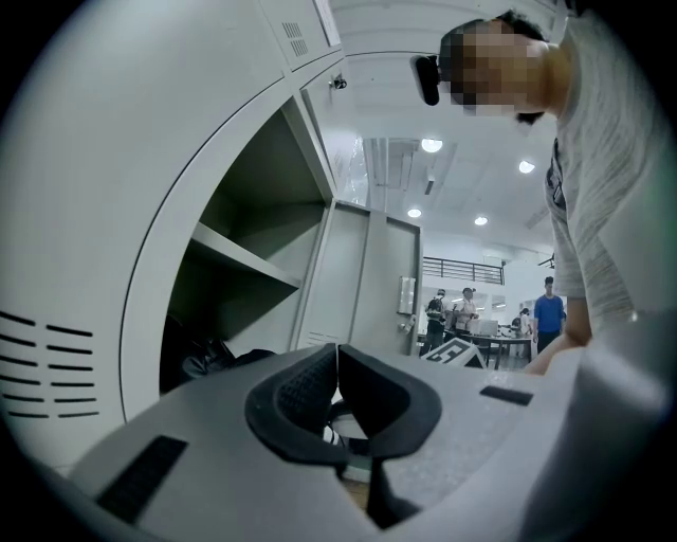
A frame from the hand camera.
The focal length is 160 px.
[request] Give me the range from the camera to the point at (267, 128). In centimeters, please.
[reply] 21.0 centimeters.
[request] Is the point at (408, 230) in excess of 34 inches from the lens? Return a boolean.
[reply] False
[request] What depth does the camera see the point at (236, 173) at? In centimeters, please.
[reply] 34.8 centimeters.
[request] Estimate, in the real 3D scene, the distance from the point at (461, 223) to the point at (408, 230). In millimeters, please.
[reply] 7067 millimeters.
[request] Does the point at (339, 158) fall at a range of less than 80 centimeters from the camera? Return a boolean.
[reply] True
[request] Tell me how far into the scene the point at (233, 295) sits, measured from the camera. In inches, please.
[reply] 17.1 inches.
